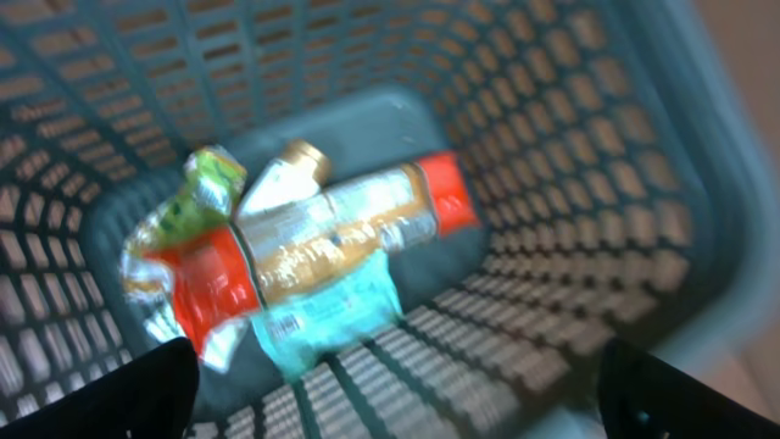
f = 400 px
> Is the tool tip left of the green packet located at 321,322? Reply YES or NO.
NO
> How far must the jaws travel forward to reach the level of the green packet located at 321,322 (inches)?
8.3
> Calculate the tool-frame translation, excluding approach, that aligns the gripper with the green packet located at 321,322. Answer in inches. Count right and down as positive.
-2.5, 6.7
